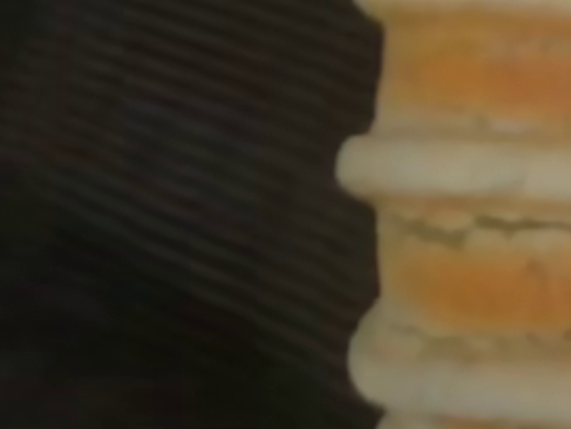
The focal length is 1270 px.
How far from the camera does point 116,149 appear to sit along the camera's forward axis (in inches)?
14.05

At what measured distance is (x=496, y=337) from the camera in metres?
0.13

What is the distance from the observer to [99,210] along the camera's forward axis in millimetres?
355

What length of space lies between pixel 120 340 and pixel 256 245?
0.149ft

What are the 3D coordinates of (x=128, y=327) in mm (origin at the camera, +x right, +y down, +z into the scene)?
(-43, 31, 344)

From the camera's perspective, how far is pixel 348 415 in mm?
318

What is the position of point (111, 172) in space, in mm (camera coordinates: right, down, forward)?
(-49, -12, 356)

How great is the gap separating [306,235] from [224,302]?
0.03 metres

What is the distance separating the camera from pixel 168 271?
34.4 centimetres

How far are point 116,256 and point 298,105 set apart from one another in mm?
66

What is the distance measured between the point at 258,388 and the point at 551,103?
0.709 feet

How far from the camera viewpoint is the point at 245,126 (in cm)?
34.3

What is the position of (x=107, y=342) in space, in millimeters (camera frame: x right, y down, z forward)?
(-48, 34, 342)

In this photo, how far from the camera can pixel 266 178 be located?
1.108ft

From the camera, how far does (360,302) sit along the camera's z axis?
0.32m

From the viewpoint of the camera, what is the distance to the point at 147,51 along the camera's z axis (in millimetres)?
358
